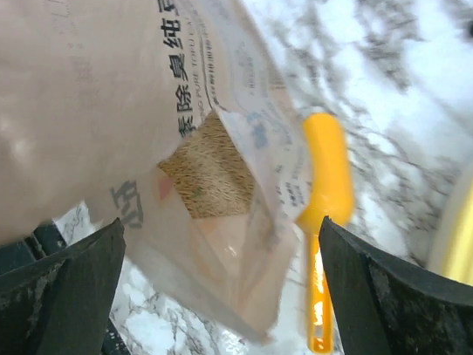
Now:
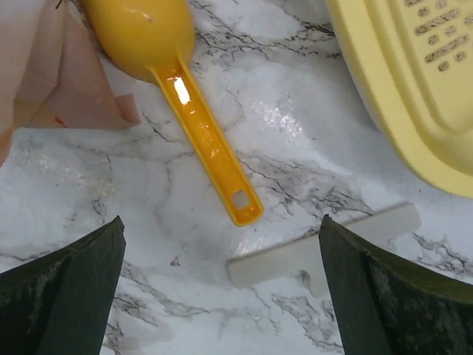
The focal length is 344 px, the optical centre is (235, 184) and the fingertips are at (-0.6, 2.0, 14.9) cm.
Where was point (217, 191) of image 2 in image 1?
[307, 317]
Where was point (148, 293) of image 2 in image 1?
[212, 349]
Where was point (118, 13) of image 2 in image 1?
[319, 197]
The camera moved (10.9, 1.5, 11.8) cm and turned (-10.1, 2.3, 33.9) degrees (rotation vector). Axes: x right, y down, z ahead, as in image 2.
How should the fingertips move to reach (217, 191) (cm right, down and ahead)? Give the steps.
Same point in image 1: (307, 317)
Lens distortion: small
Without the rotation = (307, 317) rotated by (10.1, -2.3, -33.9) degrees = (333, 199)
Shift in x = 333 − 217 = 116 px
Pixels from centre = 333 − 235 = 98 px
Depth = (focal length × move right − pixels from centre × move ahead) / shift = (344 × 10.9 − 98 × 11.8) / 116 = (3749.6 − 1156.4) / 116 = 2593.2 / 116 = 22.4 cm
Right of the camera = (x − centre x) × depth / focal length = (217 − 235) × 22.4 / 344 = -1.2 cm
Down from the camera = (y − centre y) × depth / focal length = (191 − 184) × 22.4 / 344 = 0.5 cm
From the fingertips = (right, down, depth) − fingertips = (-1.2, 0.5, 22.4) − (-0.6, 2.0, 14.9) = (-0.6, -1.5, 7.5) cm
Would the fingertips close on that exact spot? no
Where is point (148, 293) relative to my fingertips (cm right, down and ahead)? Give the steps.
Same point in image 1: (212, 349)
Lens distortion: small
Without the rotation = (212, 349) rotated by (10.1, -2.3, -33.9) degrees = (274, 272)
Shift in x = 274 − 148 = 126 px
Pixels from centre = 274 − 235 = 39 px
Depth = (focal length × move right − pixels from centre × move ahead) / shift = (344 × 10.9 − 39 × 11.8) / 126 = (3749.6 − 460.2) / 126 = 3289.4 / 126 = 26.1 cm
Right of the camera = (x − centre x) × depth / focal length = (148 − 235) × 26.1 / 344 = -6.6 cm
Down from the camera = (y − centre y) × depth / focal length = (293 − 184) × 26.1 / 344 = 8.3 cm
From the fingertips = (right, down, depth) − fingertips = (-6.6, 8.3, 26.1) − (-0.6, 2.0, 14.9) = (-6.0, 6.3, 11.2) cm
Would the fingertips close on that exact spot? no
